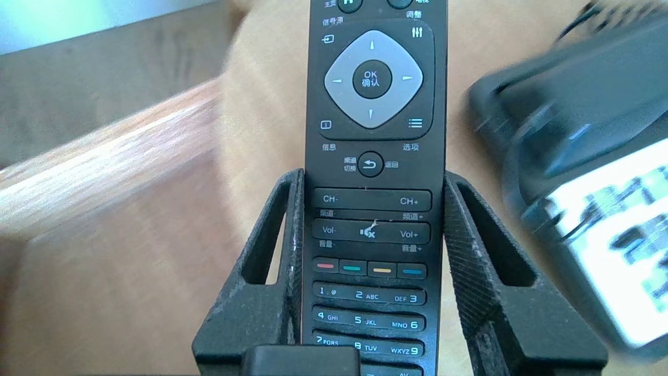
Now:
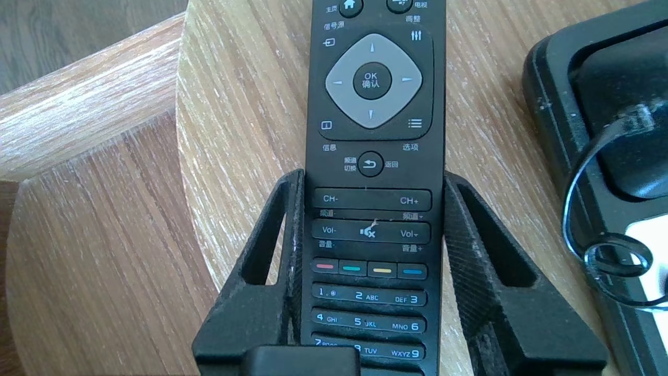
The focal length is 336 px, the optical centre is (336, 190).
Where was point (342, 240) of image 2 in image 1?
moved
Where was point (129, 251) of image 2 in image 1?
[138, 296]
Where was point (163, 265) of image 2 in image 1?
[172, 306]
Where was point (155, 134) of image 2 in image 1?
[164, 187]
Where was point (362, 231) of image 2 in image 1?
moved
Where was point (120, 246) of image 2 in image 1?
[129, 293]
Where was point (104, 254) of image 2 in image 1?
[112, 302]
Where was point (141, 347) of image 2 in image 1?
out of view
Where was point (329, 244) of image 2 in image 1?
moved
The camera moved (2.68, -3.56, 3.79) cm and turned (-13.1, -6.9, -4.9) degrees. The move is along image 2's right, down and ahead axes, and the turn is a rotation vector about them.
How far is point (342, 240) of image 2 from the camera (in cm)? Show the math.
Same point in image 1: it moved, so can't triangulate
Depth by eye ≈ 11.0 cm
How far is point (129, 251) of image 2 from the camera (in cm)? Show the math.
Same point in image 1: (138, 296)
Lens distortion: small
Without the rotation = (138, 296) rotated by (13.1, 6.9, 4.9) degrees = (191, 198)
Shift in x = 191 - 129 = 62 px
Pixels from centre = 191 - 336 = -145 px
Depth = (focal length · move right - pixels from centre · move ahead) / shift = (336 · 2.68 - (-145) · 3.79) / 62 = (900.48 - (-549.55)) / 62 = 1450.03 / 62 = 23.4 cm
